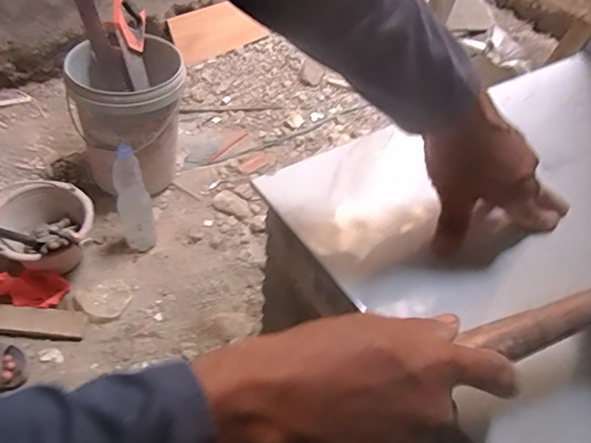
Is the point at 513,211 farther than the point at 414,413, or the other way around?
the point at 513,211

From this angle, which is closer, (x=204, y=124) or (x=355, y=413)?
(x=355, y=413)

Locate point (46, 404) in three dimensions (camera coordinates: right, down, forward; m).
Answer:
(-0.119, 0.087, 0.214)

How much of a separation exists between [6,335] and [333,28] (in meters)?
1.130

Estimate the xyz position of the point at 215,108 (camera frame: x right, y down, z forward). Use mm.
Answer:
(-310, -428, 1808)

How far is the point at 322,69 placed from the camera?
1.984 metres

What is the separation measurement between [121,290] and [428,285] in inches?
38.50

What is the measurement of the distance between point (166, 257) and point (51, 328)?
355mm

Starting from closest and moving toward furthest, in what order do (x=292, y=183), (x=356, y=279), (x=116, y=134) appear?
(x=356, y=279) → (x=292, y=183) → (x=116, y=134)

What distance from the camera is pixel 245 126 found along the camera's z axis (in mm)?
1765

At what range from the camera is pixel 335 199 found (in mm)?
476

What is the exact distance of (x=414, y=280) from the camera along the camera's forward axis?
0.420 meters

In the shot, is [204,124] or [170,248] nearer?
[170,248]

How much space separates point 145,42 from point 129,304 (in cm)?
74.9

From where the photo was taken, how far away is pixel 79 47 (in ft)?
4.215

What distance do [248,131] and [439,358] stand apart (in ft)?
5.089

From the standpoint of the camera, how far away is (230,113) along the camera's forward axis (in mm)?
1794

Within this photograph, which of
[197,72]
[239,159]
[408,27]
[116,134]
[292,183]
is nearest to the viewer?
[408,27]

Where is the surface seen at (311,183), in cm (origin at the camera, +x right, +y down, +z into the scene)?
(1.2, -3.8, 49.0)

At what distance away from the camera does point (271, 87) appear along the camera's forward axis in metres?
1.933

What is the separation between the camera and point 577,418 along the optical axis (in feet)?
1.200

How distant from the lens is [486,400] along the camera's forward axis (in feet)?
1.163

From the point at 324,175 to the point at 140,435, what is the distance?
1.105ft
